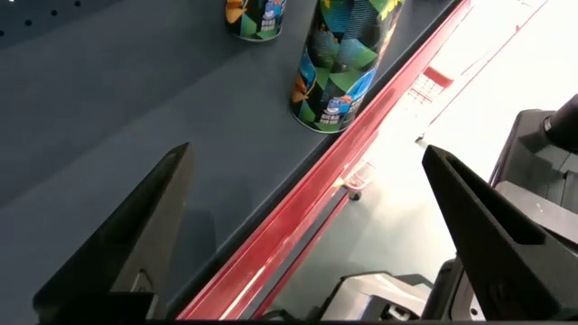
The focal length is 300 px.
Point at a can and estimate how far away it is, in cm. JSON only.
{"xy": [352, 28], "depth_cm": 19.5}
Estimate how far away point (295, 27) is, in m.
0.35
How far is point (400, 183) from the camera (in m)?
1.40
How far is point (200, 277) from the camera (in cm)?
19.9
